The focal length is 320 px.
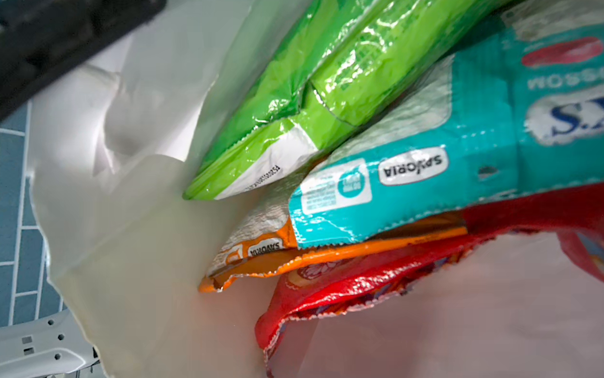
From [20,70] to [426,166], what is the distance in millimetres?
102

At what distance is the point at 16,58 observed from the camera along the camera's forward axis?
0.06 m

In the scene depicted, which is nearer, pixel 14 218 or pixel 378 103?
pixel 378 103

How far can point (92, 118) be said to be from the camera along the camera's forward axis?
94mm

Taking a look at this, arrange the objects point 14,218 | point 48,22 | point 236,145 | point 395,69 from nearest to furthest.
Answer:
point 48,22, point 395,69, point 236,145, point 14,218

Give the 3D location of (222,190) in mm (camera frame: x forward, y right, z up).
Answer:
(142, -36, -1)

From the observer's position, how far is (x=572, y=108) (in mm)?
89

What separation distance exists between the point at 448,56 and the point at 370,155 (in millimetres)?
40

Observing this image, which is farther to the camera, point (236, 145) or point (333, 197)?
point (236, 145)

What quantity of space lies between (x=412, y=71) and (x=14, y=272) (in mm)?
738

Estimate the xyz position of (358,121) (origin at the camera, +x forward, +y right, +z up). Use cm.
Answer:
(11.9, 2.0, 2.1)

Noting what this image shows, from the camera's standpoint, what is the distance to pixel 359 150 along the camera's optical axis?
112 mm

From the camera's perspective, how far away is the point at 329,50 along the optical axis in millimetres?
112

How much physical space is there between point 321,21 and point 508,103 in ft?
0.20

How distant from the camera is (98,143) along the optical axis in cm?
9.9

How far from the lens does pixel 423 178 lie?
102 millimetres

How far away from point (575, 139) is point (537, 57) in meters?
0.03

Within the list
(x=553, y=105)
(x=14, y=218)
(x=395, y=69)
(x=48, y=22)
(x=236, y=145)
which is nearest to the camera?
(x=48, y=22)

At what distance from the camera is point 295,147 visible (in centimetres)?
12.6

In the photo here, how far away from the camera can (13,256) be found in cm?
54.4

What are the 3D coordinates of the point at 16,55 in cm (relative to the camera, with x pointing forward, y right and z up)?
(6.1, -5.5, 2.3)
